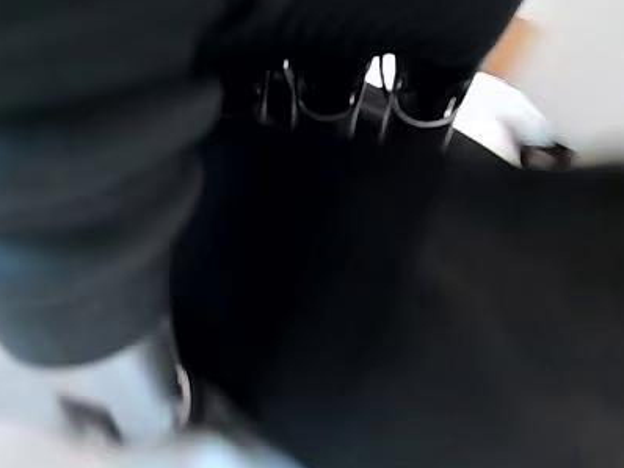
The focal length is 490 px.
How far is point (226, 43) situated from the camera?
10.9cm

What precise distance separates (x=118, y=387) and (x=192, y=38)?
12.5cm

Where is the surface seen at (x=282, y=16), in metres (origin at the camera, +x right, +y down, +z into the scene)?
(-0.009, -0.061, 0.148)

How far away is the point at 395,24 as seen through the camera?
165mm

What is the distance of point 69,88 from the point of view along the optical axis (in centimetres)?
9.6

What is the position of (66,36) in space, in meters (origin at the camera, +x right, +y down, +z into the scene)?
(-0.044, -0.035, 0.088)

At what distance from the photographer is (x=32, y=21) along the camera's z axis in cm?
8.3

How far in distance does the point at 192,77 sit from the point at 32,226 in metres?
0.051

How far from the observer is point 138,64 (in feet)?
0.338

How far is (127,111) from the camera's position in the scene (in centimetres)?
10.7

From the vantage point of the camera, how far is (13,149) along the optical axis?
9.6 cm

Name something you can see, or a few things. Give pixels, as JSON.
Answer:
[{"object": "black cloth", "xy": [521, 363]}]

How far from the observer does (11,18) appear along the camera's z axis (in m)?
0.081

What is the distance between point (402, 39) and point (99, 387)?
15.0 centimetres

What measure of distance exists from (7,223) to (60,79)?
0.036 m
